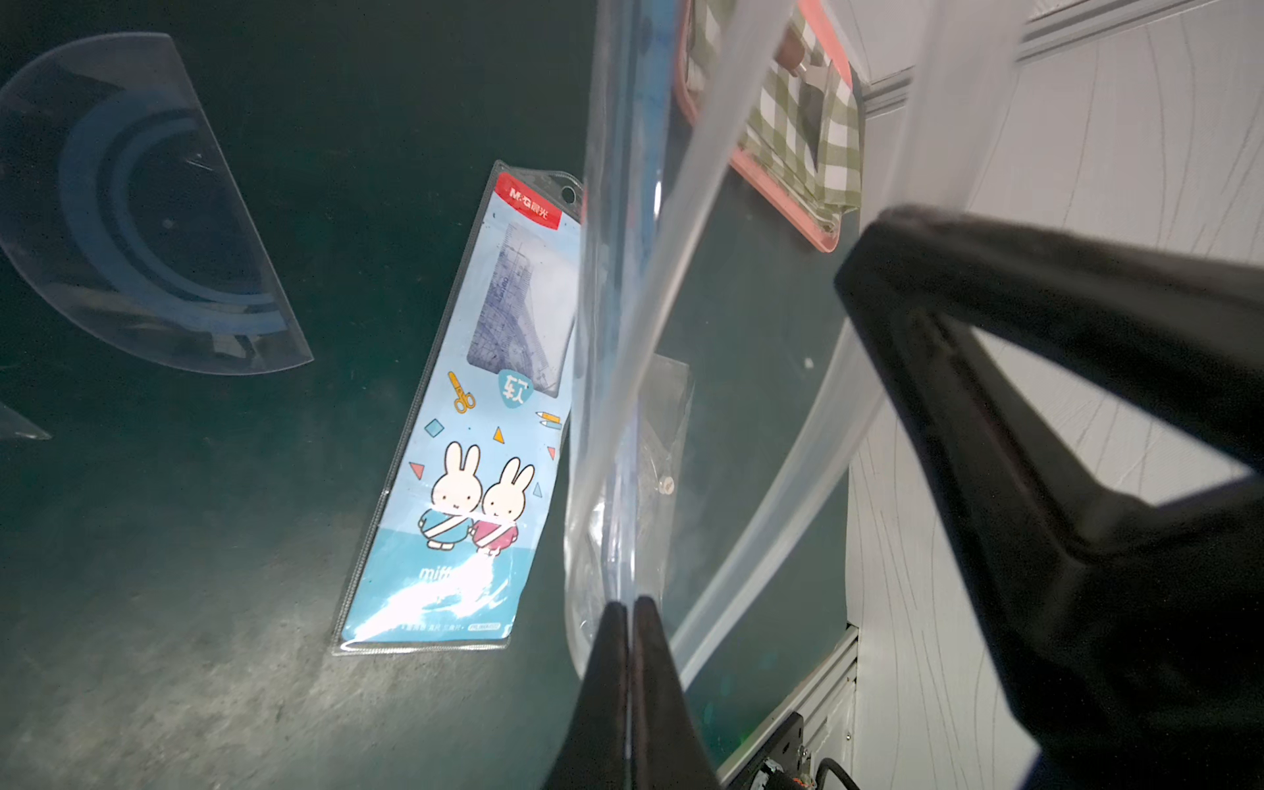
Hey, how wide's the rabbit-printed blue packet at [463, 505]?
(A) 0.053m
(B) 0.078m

B

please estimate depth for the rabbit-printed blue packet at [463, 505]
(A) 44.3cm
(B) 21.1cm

B

